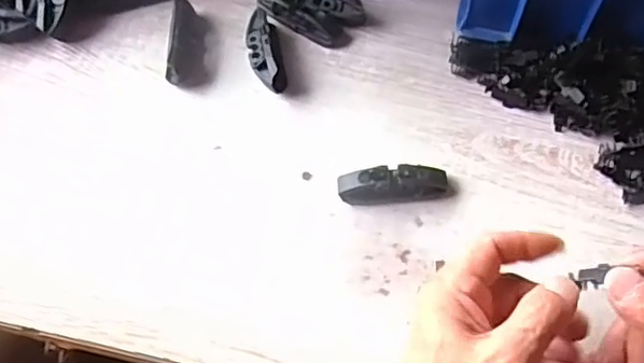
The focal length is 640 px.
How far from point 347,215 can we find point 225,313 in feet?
0.324

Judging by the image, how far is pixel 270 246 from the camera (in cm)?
42.3

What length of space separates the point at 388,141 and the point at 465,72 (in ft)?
0.277

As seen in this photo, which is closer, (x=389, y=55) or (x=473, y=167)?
(x=473, y=167)

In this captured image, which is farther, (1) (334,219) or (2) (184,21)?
(2) (184,21)

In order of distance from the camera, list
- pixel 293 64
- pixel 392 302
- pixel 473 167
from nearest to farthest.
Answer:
1. pixel 392 302
2. pixel 473 167
3. pixel 293 64

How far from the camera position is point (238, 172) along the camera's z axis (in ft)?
1.464

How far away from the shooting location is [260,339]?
0.392m

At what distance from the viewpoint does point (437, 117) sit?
0.458m

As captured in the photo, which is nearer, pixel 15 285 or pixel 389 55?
pixel 15 285

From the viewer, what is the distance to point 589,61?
43.7cm

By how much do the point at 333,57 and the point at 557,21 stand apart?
6.61 inches

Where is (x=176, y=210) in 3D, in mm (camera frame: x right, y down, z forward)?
(-96, 20, 437)

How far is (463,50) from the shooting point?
18.91 inches

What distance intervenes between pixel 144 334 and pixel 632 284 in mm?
282

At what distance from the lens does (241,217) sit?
17.06 inches

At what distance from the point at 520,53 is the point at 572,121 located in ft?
0.208

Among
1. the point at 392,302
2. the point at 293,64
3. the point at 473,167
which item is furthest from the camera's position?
the point at 293,64

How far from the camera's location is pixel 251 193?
43.9 centimetres

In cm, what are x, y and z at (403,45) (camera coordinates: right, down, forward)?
(6.4, -10.6, 49.1)

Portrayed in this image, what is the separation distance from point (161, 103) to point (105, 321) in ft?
0.519

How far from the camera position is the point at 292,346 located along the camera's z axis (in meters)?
0.389

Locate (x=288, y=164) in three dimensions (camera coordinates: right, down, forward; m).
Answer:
(-0.022, -0.012, 0.444)
